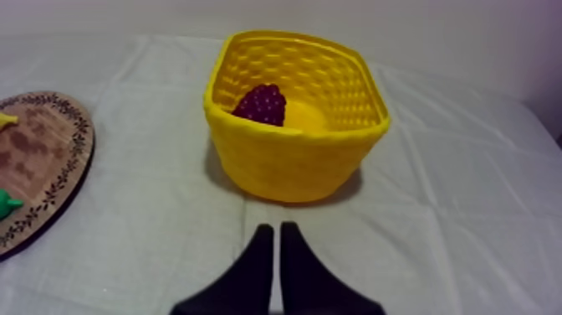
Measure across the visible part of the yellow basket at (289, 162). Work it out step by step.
Physical size ≈ 16.0 cm
Edge pixels: (206, 89), (372, 144)
Size in pixels = √((372 − 206)² + (144 − 89)²) = 175 px
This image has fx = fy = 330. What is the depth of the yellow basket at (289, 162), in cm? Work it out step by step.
Distance from the camera = focal length × physical size / size in pixels = 330 × 16.0 / 175 = 30.2 cm
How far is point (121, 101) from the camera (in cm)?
42.0
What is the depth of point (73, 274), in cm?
23.8
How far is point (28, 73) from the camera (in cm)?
43.7
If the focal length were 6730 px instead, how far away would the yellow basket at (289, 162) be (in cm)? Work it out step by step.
Distance from the camera = focal length × physical size / size in pixels = 6730 × 16.0 / 175 = 615.3 cm
